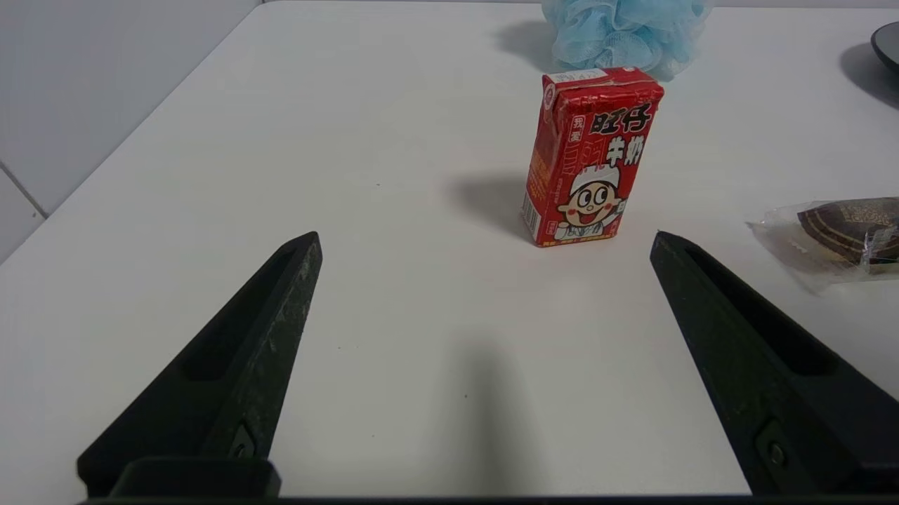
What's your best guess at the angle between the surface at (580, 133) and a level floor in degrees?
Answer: about 85 degrees
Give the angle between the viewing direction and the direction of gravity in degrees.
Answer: about 44 degrees
